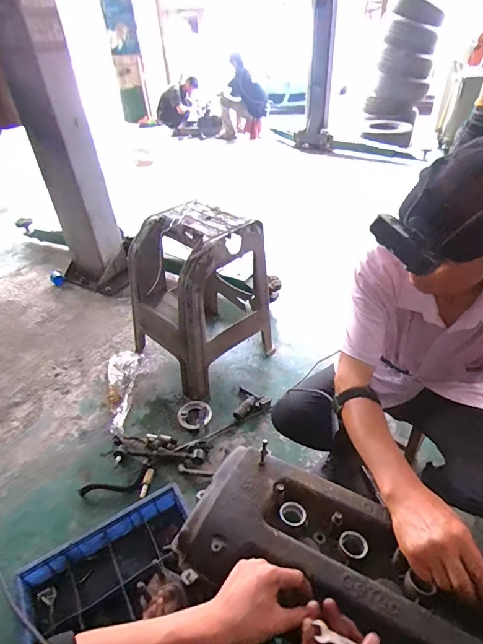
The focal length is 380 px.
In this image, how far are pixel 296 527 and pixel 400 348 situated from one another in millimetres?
468

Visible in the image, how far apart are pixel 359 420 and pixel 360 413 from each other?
0.038 feet

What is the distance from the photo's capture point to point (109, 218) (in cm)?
190.3

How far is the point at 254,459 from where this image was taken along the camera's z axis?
598 mm

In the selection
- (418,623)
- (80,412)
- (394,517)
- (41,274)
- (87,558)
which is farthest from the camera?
(41,274)

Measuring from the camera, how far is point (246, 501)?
0.543 metres

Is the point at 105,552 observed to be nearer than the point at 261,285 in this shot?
Yes

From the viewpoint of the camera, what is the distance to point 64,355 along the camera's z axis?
1.559 metres

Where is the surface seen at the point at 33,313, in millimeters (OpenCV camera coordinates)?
(-945, -38, 1730)

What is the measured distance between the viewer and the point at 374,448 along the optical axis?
59.2 centimetres

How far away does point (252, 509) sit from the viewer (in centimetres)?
53.4

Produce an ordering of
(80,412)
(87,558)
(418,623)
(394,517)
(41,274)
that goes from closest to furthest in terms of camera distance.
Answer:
(418,623)
(394,517)
(87,558)
(80,412)
(41,274)

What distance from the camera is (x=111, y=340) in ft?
5.341

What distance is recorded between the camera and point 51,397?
4.656ft

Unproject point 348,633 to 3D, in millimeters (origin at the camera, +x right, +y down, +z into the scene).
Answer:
(114, 331, 406)

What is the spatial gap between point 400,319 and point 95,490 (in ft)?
3.301

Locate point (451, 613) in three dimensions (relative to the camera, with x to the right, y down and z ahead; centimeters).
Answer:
(24.8, 34.5, 45.1)

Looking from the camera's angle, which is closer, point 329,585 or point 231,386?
point 329,585

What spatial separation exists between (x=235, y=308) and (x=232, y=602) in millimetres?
1481

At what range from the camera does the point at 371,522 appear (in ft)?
1.729

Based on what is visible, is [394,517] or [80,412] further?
[80,412]

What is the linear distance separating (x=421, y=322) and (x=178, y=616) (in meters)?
0.630

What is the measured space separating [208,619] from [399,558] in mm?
259
